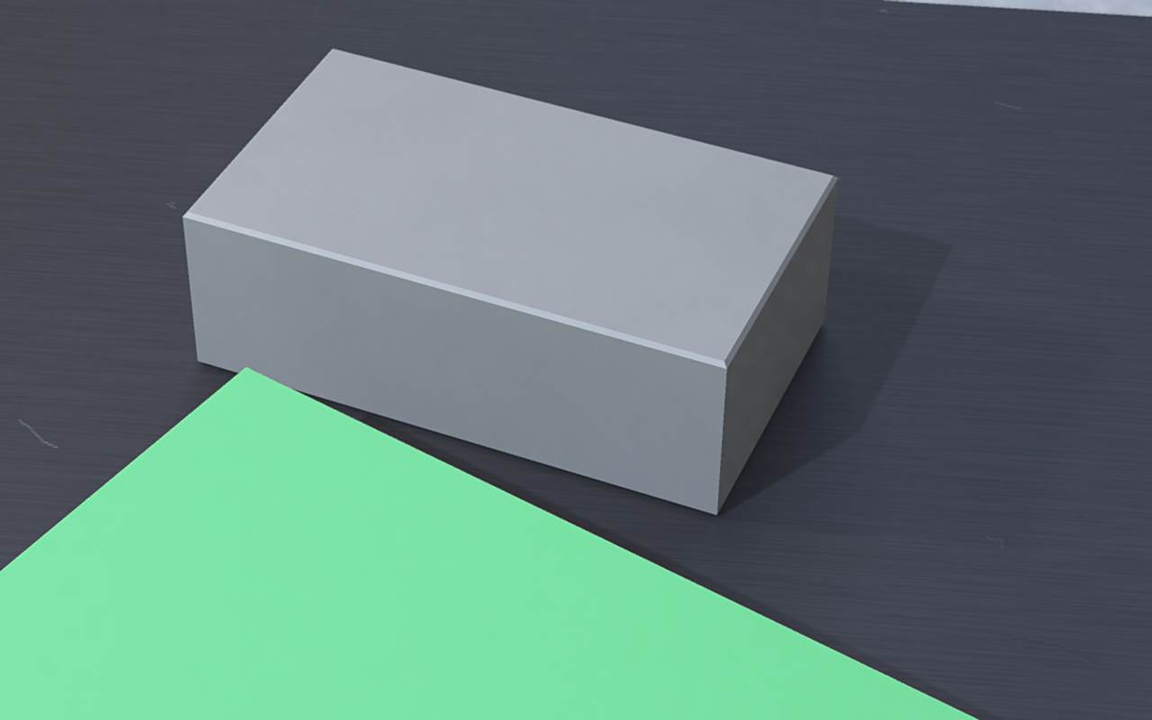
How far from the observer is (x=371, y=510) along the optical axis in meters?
0.43

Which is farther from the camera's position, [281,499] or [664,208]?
[664,208]

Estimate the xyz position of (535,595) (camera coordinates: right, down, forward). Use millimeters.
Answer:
(-6, 37, 412)

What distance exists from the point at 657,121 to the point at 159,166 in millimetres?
106

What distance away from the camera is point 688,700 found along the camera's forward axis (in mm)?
395

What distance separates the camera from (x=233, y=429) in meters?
0.44

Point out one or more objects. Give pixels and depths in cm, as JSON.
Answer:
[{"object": "box", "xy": [515, 274], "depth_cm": 46.0}]

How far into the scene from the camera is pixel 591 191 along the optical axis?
479mm

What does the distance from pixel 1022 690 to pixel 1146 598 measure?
3.3 cm

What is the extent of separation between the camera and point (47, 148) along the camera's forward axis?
0.55 meters

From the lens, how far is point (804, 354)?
0.50 m

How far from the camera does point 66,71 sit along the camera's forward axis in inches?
22.43

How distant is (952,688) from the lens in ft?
1.43

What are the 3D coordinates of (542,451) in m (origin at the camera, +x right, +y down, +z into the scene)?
(-0.006, 0.017, 0.473)

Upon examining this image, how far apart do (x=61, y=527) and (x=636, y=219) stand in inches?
4.70

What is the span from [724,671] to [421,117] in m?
0.14

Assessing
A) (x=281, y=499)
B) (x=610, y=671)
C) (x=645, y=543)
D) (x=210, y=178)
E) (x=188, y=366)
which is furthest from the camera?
(x=210, y=178)

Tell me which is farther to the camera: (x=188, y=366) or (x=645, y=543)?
(x=188, y=366)
